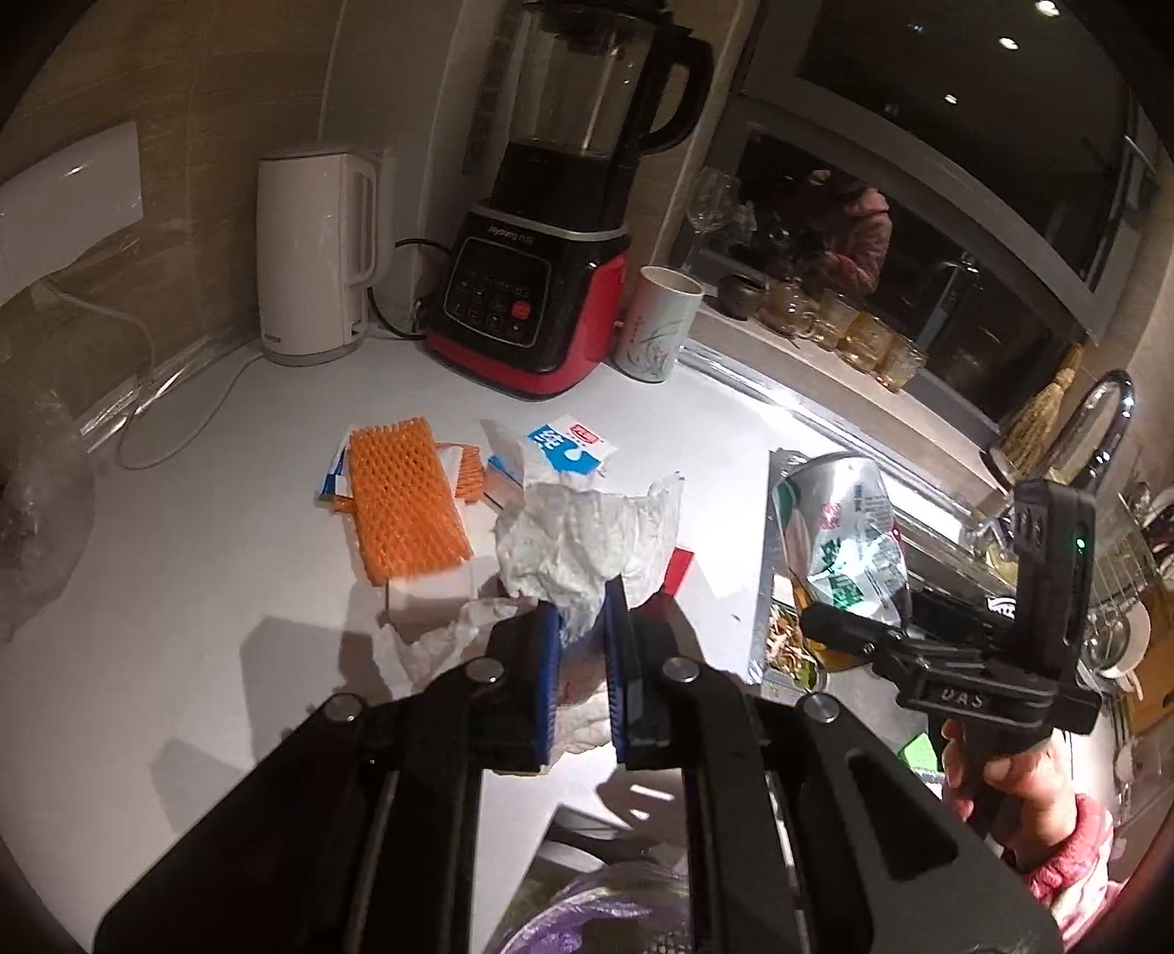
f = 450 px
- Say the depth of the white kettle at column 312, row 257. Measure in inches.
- roughly 15 inches
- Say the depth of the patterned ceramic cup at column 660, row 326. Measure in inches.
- roughly 21 inches
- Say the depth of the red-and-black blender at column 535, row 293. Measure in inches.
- roughly 17 inches
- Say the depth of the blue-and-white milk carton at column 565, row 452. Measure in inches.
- roughly 15 inches
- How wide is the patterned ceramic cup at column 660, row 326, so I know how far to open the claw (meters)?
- roughly 0.08 meters
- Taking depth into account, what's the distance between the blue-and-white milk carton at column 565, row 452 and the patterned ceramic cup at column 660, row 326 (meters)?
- roughly 0.24 meters
